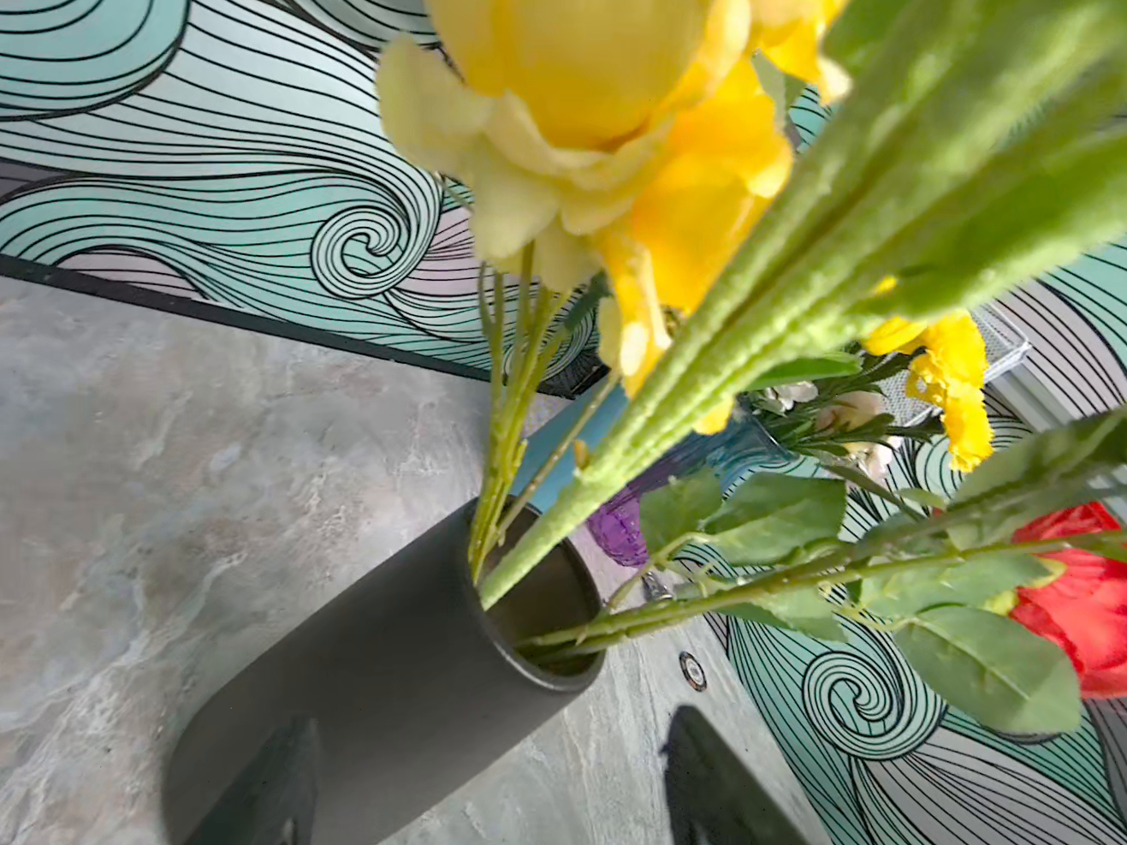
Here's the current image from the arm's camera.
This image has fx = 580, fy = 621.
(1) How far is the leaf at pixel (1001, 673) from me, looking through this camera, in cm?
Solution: Approximately 18.9 cm.
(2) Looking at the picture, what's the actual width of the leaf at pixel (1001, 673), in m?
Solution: It measures about 0.033 m.
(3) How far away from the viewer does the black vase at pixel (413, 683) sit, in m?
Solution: Close to 0.191 m.
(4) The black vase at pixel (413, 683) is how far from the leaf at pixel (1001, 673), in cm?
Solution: Somewhere around 19.4 cm.
